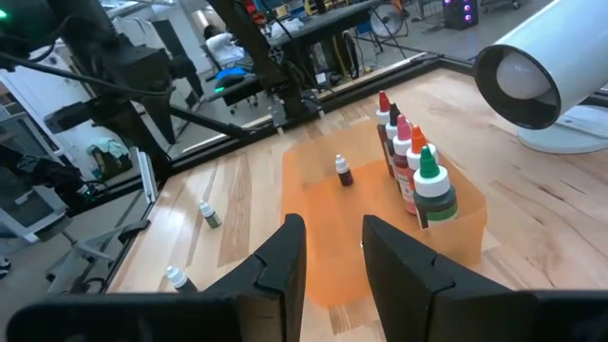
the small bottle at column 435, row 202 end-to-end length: 0.066 metres
